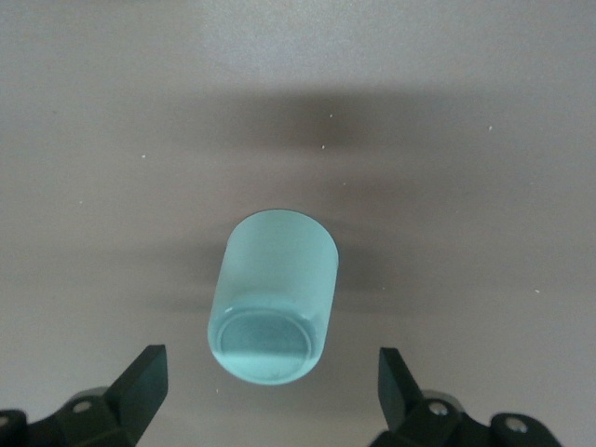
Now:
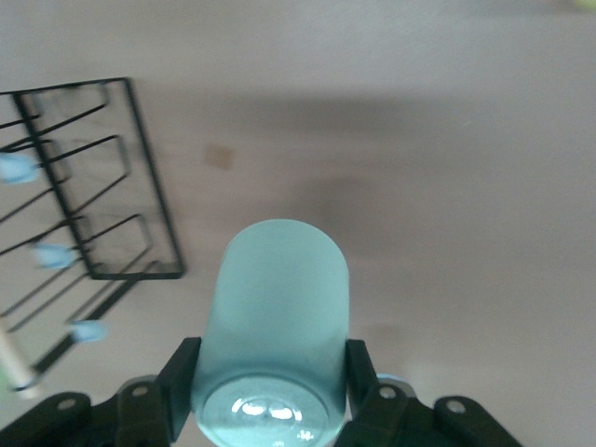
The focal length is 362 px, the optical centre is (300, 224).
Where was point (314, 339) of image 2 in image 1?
moved
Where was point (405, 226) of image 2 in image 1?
[116, 303]
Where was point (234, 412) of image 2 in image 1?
moved
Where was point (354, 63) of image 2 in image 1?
out of view
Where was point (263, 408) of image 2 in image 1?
moved
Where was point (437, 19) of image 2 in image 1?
[45, 17]
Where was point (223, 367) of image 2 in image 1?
moved
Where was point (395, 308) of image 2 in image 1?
hidden
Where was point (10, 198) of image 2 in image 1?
out of view
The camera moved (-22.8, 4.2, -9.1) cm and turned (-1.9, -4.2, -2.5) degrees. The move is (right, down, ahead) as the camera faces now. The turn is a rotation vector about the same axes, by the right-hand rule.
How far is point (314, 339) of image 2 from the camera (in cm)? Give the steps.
In image 1: it moved, so can't triangulate
Depth by eye ≈ 13.1 cm
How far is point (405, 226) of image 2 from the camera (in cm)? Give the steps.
In image 1: (116, 303)
Lens distortion: small
With the camera's turn undone = (116, 303) rotated by (1.9, 4.2, 2.5) degrees = (146, 281)
Shift in x = 146 - 405 = -259 px
Pixels from centre = 146 - 300 = -154 px
Depth = (focal length · move right - pixels from centre · move ahead) / shift = (362 · (-22.8) - (-154) · (-9.1)) / (-259) = (-8253.6 - 1401.4) / (-259) = -9655 / (-259) = 37.3 cm
